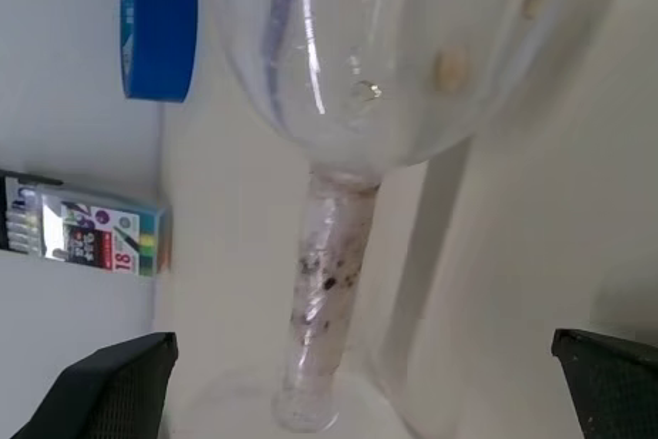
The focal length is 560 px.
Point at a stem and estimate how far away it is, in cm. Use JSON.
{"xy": [339, 207], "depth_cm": 12.3}
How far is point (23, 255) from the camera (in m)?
0.594
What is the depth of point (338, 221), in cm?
12.4
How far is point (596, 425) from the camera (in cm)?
8.7
